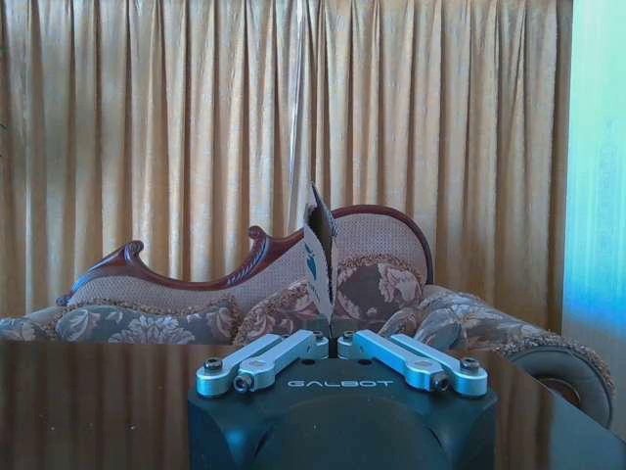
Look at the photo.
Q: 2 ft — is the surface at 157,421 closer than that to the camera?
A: Yep
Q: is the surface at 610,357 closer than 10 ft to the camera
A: Yep
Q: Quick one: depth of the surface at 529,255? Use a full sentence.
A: The distance from the camera to the surface at 529,255 is 7.5 ft.
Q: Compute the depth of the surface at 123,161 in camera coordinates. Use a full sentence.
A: From the viewpoint of this photo, the surface at 123,161 is 7.4 ft away.
